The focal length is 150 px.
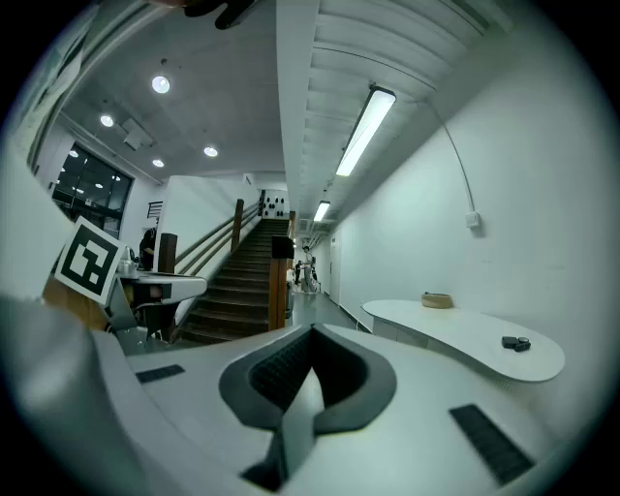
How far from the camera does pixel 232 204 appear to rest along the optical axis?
3534 mm

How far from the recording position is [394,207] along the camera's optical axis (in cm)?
161.3

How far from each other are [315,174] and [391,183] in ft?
4.647

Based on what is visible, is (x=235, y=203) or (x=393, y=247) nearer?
(x=393, y=247)

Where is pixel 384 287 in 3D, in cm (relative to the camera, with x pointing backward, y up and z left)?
(-176.7, -46.7, -94.6)

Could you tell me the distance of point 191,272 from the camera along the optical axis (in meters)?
1.946

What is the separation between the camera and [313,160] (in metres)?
2.138

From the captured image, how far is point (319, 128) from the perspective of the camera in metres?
1.499

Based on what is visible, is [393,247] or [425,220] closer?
[425,220]

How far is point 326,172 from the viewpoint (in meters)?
2.456

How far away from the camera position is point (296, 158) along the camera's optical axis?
1.784 meters

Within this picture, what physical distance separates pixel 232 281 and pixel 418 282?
9.250 feet

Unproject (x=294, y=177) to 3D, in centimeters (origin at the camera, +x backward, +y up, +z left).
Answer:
(-227.3, 122.7, 29.0)

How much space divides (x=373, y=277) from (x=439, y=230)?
1249 millimetres

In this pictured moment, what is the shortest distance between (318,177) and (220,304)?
9.093ft

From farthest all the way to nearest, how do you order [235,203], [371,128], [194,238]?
[235,203]
[194,238]
[371,128]

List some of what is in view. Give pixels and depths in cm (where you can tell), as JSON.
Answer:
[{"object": "table", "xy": [465, 340]}, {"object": "basket", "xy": [436, 301], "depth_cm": 82.4}]

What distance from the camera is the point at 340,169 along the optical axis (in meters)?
1.741
